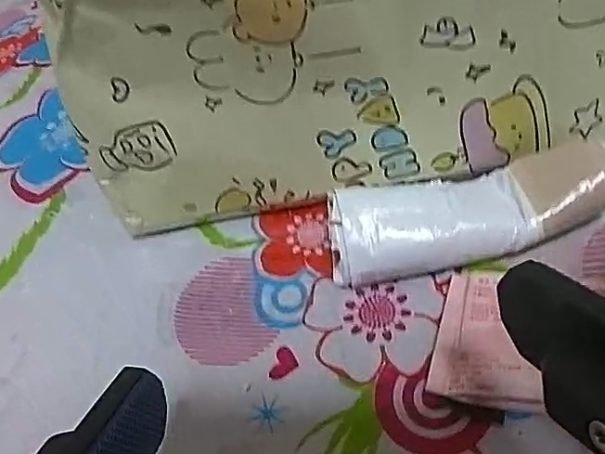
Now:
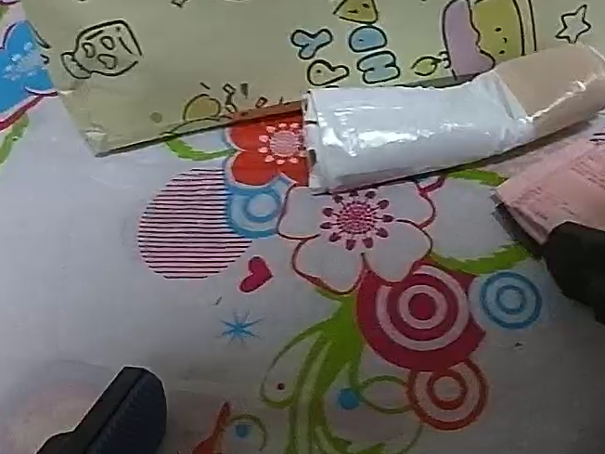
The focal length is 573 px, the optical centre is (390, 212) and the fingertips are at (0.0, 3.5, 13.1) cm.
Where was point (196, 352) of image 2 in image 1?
[228, 434]
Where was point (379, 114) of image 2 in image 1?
[397, 216]
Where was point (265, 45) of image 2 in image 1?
[293, 145]
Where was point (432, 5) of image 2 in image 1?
[451, 107]
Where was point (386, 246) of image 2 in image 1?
[403, 339]
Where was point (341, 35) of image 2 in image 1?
[364, 136]
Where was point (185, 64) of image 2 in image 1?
[217, 161]
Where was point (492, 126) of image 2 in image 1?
[504, 227]
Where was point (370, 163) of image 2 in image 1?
[389, 261]
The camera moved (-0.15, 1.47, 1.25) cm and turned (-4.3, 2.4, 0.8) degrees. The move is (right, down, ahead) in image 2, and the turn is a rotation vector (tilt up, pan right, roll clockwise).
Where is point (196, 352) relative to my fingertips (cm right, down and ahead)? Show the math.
Same point in image 1: (228, 434)
Lens distortion: too large to triangulate
Estimated depth ≈ 12.4 cm
Right of the camera ≈ -4.5 cm
Down from the camera ≈ 3.2 cm
From the fingertips = (right, down, depth) − fingertips = (-4.5, 3.2, 12.4) − (0.0, 3.5, 13.1) = (-4.5, -0.3, -0.7) cm
Would the fingertips close on that exact spot? maybe
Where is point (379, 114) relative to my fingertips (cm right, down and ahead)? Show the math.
Same point in image 1: (397, 216)
Lens distortion: small
Corrected for the turn = (397, 216) rotated by (4.3, -2.4, -0.8) degrees = (373, 173)
Disparity in y = 173 − 114 = 59 px
Pixels from centre = 173 − 212 = -39 px
Depth = (focal length × move down − pixels from centre × move ahead) ÷ disparity = (573 × 1.47 − (-39) × 1.25) ÷ 59 = (842.31 − (-48.75)) ÷ 59 = 891.06 ÷ 59 = 15.1 cm
Right of the camera = (x − centre x) × depth ÷ focal length = (379 − 390) × 15.1 ÷ 573 = -0.3 cm
Down from the camera = (y − centre y) × depth ÷ focal length = (114 − 212) × 15.1 ÷ 573 = -2.6 cm
From the fingertips = (right, down, depth) − fingertips = (-0.3, -2.6, 15.1) − (0.0, 3.5, 13.1) = (-0.3, -6.1, 2.0) cm
Would the fingertips close on that exact spot? no
